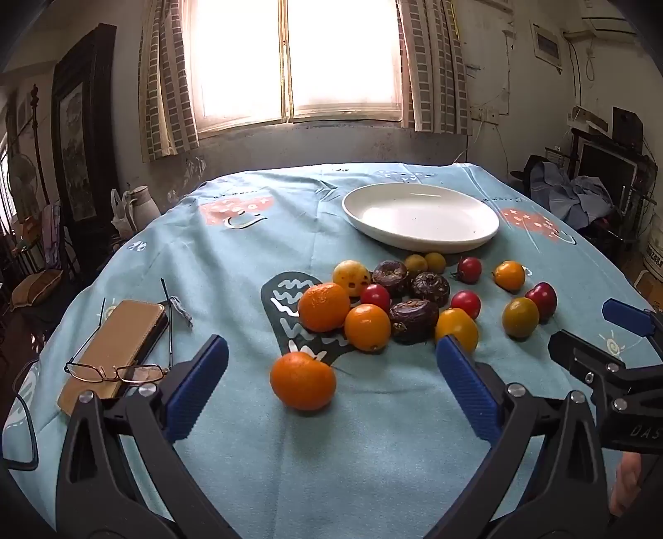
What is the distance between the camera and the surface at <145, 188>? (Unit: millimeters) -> About 818 mm from the camera.
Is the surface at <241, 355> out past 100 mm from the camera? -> yep
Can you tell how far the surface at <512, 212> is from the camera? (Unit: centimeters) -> 40.2 cm, roughly.
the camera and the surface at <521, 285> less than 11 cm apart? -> nope
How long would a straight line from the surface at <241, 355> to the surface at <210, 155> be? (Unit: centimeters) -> Straight line: 124.8 cm.
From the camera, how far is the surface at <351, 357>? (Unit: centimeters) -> About 19.5 cm from the camera.
